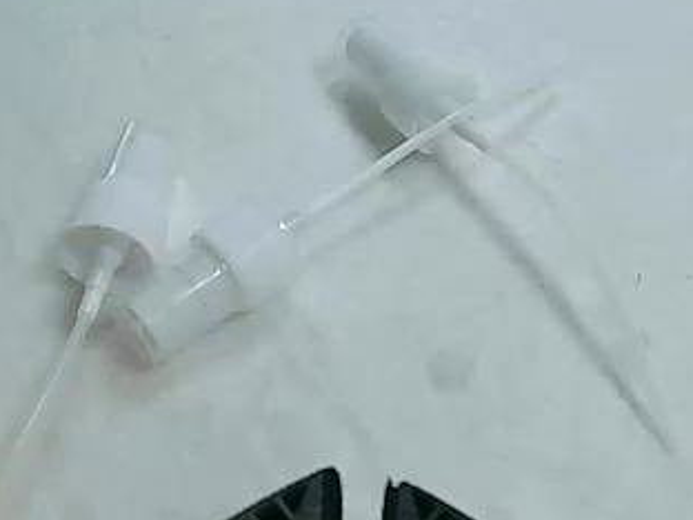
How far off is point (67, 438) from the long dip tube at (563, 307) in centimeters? 12.5 centimeters
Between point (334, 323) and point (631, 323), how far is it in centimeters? 7.6 centimeters
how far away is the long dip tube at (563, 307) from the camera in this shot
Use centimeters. 25.4 centimeters
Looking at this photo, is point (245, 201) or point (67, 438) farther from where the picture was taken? point (245, 201)
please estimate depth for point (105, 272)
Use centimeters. 24.5 centimeters
